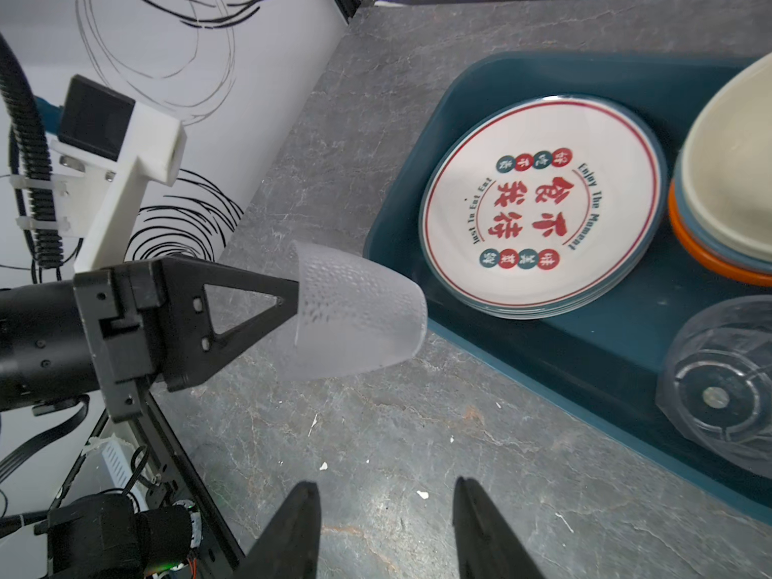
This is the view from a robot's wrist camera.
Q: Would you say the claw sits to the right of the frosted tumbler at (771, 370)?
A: no
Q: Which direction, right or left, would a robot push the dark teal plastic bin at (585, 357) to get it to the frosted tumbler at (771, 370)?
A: right
